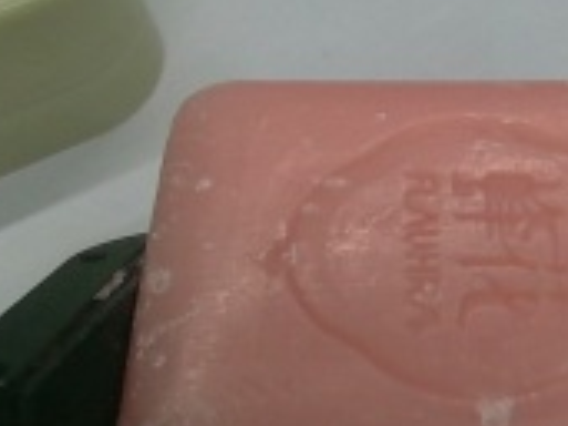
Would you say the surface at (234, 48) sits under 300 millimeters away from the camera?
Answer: Yes.
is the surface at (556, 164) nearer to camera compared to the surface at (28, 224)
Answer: Yes.
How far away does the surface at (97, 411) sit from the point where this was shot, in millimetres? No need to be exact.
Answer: Approx. 76 millimeters.
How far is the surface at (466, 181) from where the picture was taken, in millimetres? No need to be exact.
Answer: Approx. 78 millimeters.
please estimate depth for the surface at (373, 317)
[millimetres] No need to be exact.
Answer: Approx. 72 millimeters.
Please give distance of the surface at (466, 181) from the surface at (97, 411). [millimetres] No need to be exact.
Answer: Approx. 46 millimeters.
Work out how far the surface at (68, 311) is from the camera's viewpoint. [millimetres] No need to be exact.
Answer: Approx. 77 millimeters.
